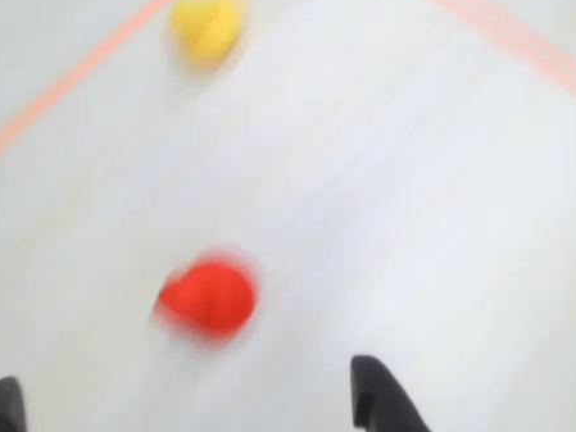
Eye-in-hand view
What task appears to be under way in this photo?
A gripper appears to be moving over a surface, possibly to pick up a small object.
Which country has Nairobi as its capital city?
Nairobi is the capital city of Kenya.
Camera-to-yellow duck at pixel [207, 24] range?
33.7 centimetres.
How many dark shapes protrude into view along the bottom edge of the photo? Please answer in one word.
Two
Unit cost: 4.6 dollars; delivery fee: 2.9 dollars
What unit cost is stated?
The stated unit cost is 4.6 dollars.
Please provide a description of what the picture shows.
The picture is a blurred view of a pale surface with a red object, a yellow object near the top edge, pinkish-orange lines, and dark gripper tips at the bottom.
